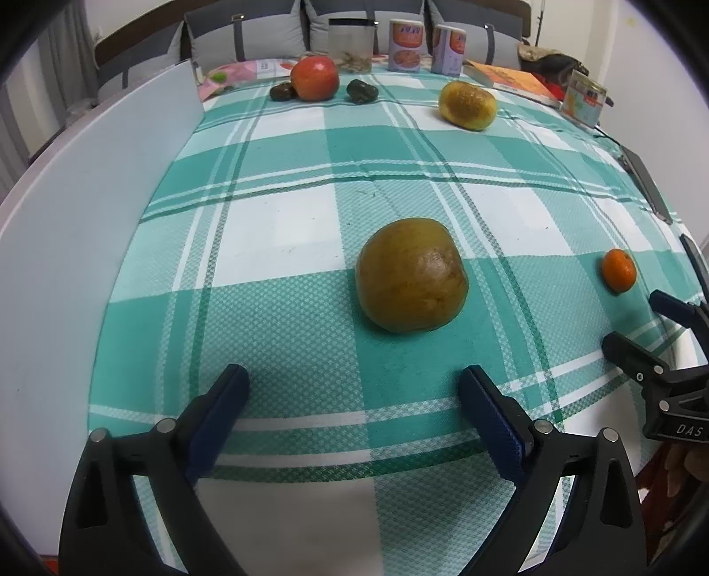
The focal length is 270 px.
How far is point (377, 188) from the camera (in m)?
0.18
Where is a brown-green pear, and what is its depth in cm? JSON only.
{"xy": [410, 275], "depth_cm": 9.3}
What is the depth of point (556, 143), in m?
0.26
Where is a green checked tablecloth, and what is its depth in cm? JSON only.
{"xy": [288, 186], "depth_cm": 18.4}
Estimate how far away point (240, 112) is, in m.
0.29
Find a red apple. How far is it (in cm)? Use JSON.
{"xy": [314, 78], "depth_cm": 25.0}
